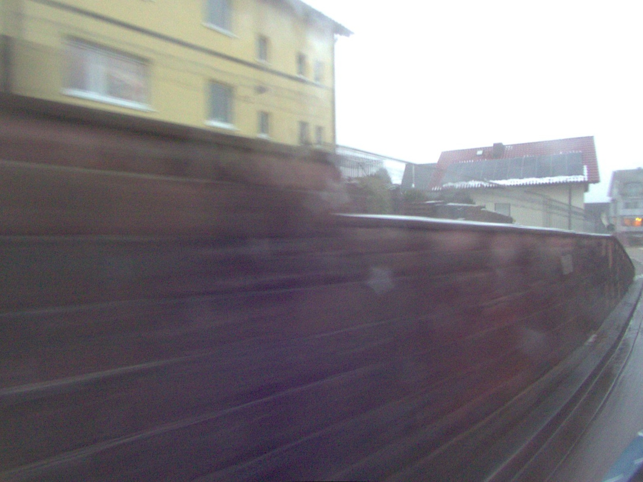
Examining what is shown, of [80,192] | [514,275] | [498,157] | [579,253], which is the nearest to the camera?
[80,192]

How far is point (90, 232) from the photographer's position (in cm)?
151

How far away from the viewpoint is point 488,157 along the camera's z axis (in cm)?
3590

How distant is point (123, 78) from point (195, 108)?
1.10 feet

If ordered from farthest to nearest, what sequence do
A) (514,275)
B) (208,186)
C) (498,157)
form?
(498,157), (514,275), (208,186)

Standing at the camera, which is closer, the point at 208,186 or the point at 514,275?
the point at 208,186

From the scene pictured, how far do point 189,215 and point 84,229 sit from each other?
0.40m

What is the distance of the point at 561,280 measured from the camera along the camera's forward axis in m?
4.72

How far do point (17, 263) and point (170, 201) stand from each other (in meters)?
0.55

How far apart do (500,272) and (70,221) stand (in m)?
3.20

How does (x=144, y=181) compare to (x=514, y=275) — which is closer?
(x=144, y=181)

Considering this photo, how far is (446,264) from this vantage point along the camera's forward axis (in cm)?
288

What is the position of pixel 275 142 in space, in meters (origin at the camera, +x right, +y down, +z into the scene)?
(-0.22, -0.45, 1.90)

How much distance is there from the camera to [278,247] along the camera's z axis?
1938 millimetres

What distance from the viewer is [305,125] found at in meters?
2.29

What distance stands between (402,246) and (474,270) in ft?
3.05

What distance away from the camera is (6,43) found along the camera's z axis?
1.42 m

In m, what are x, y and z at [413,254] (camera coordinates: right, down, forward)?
(0.62, 0.08, 2.66)

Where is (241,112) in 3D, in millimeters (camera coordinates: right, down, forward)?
(-448, -697, 2246)

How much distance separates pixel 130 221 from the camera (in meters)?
1.55

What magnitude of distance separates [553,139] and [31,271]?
132 feet

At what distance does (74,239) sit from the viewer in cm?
146
